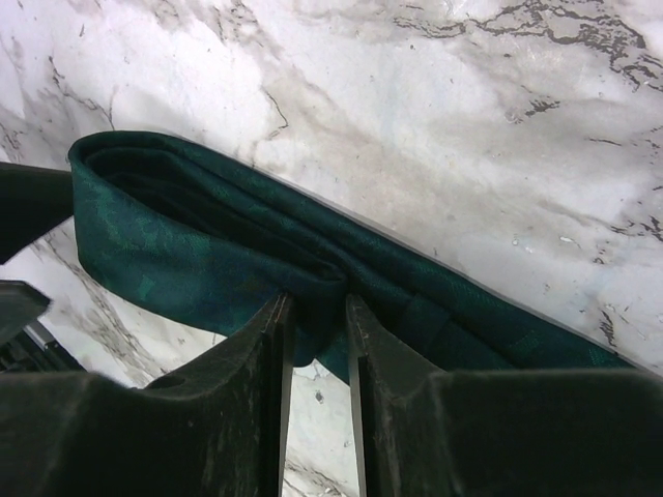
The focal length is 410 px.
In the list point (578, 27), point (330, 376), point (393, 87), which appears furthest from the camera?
point (330, 376)

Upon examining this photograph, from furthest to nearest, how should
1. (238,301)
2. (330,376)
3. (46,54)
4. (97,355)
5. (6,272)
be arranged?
(6,272) > (97,355) > (46,54) > (330,376) > (238,301)

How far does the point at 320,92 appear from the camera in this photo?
13.7cm

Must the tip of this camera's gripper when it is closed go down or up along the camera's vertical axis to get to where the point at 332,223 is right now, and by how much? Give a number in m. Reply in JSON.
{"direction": "up", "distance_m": 0.029}

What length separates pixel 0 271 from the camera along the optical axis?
1.137 feet

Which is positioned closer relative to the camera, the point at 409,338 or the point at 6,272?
the point at 409,338

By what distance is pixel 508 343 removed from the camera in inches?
4.82

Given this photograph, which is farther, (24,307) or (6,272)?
(6,272)

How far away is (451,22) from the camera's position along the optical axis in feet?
0.36

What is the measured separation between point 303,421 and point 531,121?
16.0 cm

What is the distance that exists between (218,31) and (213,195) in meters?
0.06

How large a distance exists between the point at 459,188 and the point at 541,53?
0.04 m

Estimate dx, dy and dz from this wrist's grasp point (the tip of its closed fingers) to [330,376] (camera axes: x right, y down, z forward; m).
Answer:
(0.004, 0.034, 0.026)

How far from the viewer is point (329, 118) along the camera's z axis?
5.45 inches

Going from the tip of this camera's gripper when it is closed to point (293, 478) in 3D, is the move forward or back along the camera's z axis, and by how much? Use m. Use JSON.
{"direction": "forward", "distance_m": 0.064}

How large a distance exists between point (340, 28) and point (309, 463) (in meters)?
0.19

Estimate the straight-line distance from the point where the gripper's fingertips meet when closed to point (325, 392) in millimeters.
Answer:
53

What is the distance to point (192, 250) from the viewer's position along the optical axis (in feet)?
0.47

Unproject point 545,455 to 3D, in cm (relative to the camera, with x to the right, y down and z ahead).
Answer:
(1.5, 1.5, 2.9)

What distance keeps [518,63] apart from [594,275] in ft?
0.20

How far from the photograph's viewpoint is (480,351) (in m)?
0.12

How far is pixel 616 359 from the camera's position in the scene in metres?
0.11

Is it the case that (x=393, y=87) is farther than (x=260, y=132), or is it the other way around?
(x=260, y=132)

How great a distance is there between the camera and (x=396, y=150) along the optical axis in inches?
5.11

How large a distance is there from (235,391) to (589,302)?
10.0 centimetres

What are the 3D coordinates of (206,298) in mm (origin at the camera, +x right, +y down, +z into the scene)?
(-48, 18, 151)

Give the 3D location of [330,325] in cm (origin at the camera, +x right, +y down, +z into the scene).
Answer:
(-0.1, 2.7, 14.6)
